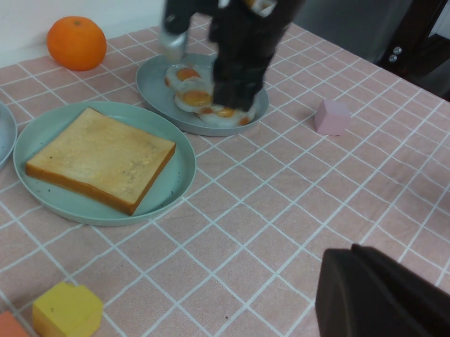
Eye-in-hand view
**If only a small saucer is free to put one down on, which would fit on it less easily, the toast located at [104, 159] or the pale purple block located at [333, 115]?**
the toast

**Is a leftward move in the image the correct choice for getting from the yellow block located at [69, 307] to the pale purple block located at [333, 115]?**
no

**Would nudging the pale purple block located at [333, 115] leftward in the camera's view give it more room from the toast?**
no

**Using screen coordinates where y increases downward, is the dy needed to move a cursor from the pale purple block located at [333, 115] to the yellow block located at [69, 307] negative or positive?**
positive

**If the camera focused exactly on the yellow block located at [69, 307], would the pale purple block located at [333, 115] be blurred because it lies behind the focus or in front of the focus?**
behind the focus

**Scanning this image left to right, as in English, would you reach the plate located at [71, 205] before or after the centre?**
before

